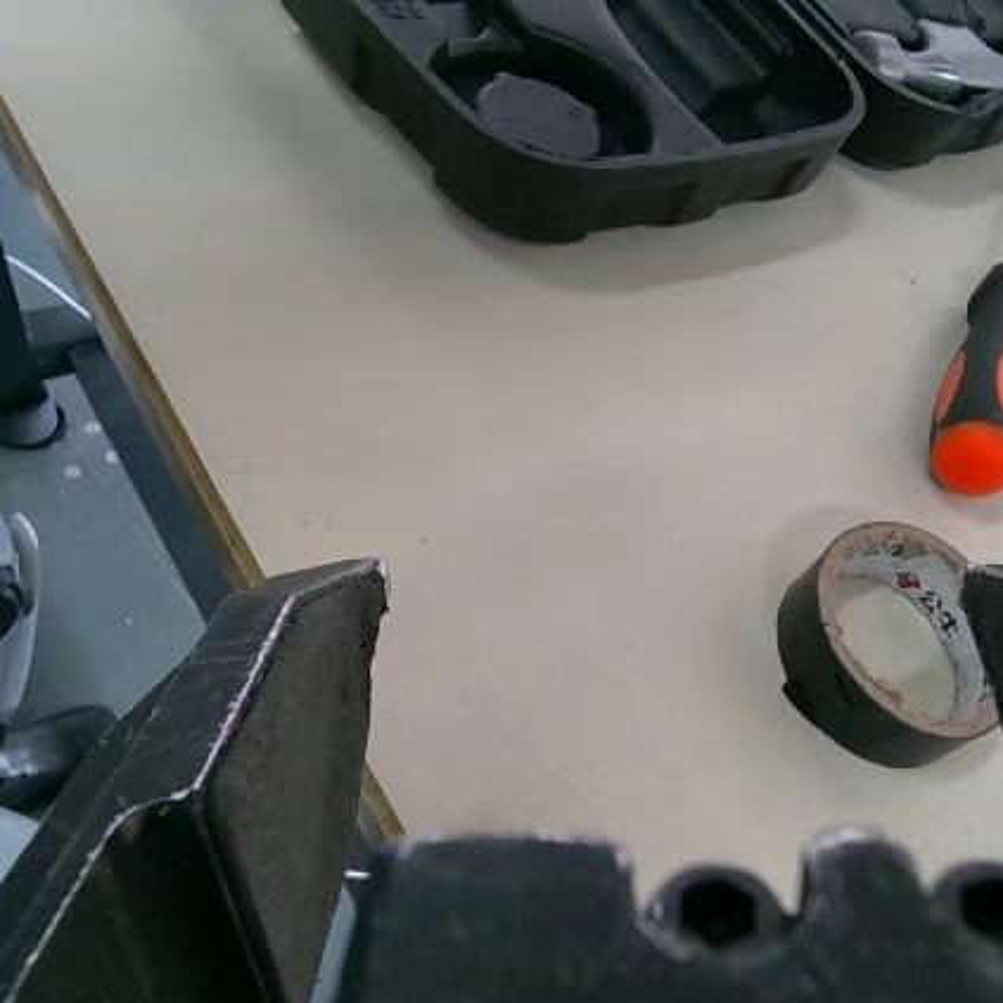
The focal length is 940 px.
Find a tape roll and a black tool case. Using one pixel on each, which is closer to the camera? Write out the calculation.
Tape roll: at (850, 700), depth ≈ 19.1 cm
Black tool case: at (570, 119), depth ≈ 25.3 cm
Compare the depths: 19.1 < 25.3
Answer: tape roll
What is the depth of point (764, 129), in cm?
29.3
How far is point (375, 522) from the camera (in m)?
0.19
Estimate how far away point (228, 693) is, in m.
0.07
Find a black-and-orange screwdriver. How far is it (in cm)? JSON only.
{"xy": [987, 416], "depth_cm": 24.7}
